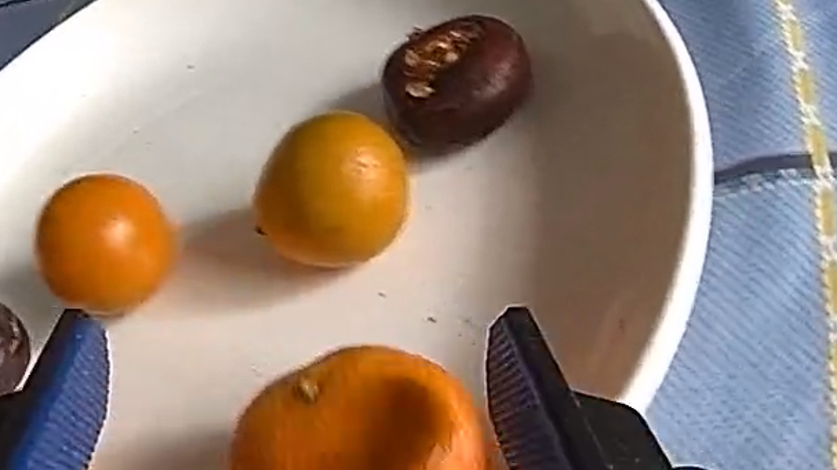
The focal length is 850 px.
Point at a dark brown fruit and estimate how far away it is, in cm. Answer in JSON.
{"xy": [451, 77], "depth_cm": 21.8}
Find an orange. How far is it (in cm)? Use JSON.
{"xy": [360, 458], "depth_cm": 12.8}
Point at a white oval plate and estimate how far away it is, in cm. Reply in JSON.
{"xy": [175, 84], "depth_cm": 30.4}
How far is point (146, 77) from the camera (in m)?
0.309
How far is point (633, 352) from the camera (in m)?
0.136
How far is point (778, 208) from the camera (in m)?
0.178
